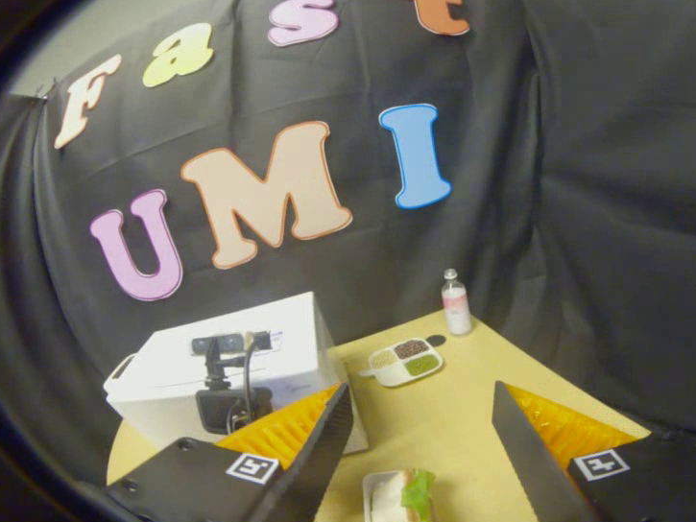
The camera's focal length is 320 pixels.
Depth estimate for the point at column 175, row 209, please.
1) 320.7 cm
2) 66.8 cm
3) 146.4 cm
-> 2) 66.8 cm
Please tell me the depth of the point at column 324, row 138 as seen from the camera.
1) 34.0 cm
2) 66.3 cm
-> 2) 66.3 cm
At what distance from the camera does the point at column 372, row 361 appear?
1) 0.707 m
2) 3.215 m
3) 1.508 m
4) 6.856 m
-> 1) 0.707 m
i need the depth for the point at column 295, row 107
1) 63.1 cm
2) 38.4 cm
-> 1) 63.1 cm
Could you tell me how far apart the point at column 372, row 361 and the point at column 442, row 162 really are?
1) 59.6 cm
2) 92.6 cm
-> 1) 59.6 cm
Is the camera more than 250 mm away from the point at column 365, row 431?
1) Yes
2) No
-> 1) Yes
